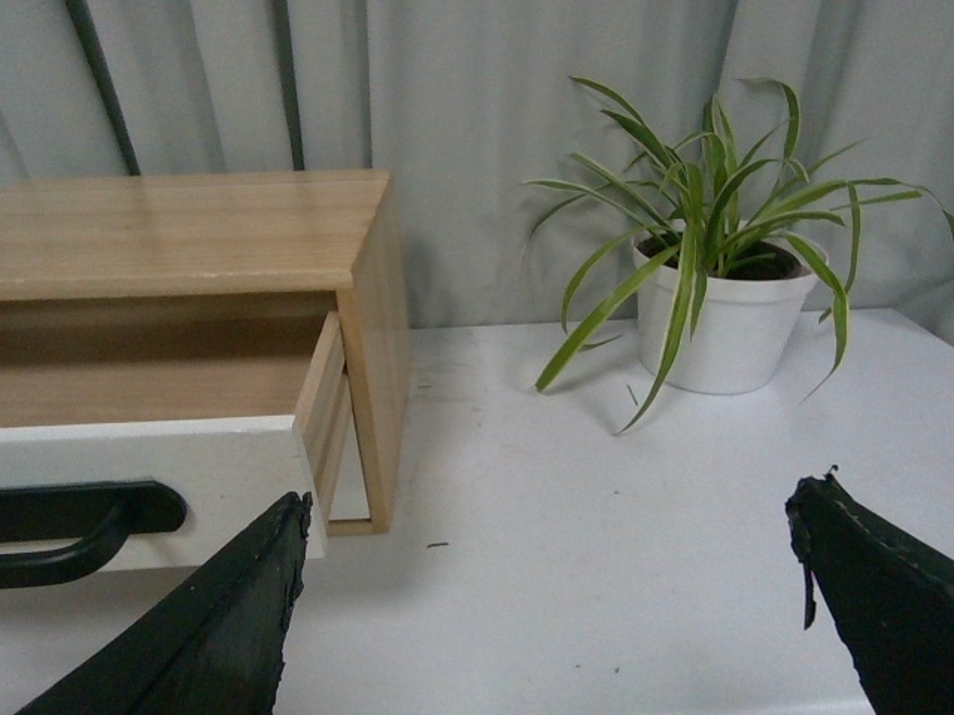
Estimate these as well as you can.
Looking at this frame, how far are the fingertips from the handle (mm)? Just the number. 230
